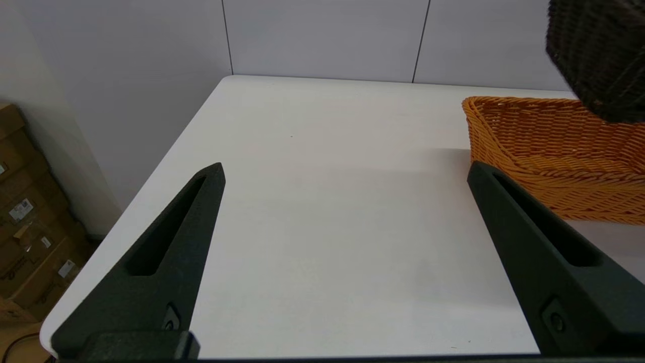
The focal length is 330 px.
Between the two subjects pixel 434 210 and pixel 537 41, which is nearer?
pixel 434 210

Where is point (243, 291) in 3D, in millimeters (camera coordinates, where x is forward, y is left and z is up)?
(315, 81, -103)

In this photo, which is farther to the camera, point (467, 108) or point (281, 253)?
point (467, 108)

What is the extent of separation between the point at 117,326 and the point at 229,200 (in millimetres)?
357

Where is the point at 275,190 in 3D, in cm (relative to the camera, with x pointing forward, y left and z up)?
(42.7, 6.8, -0.6)

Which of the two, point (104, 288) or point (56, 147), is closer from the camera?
point (104, 288)

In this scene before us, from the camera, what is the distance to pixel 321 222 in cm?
39.1

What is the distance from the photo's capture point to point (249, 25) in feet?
2.091

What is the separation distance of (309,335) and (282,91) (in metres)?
0.495

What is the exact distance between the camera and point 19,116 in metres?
0.730

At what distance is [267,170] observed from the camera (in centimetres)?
45.9

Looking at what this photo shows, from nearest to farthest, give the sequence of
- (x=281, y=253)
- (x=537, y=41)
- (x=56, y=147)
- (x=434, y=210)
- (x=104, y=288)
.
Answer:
(x=104, y=288) → (x=281, y=253) → (x=434, y=210) → (x=537, y=41) → (x=56, y=147)

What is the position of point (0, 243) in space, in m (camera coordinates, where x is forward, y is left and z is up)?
(0.676, 0.684, -0.121)

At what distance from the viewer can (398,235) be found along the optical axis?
38.4 centimetres

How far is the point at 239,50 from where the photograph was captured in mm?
670

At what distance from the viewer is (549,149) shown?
0.529 m

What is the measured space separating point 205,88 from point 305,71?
0.724ft

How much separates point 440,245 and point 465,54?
49.4 centimetres

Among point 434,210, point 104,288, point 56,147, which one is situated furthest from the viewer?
point 56,147

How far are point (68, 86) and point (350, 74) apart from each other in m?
0.605

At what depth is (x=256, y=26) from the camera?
2.102 feet

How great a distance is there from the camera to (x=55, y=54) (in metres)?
0.644

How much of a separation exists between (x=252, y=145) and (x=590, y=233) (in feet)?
1.546
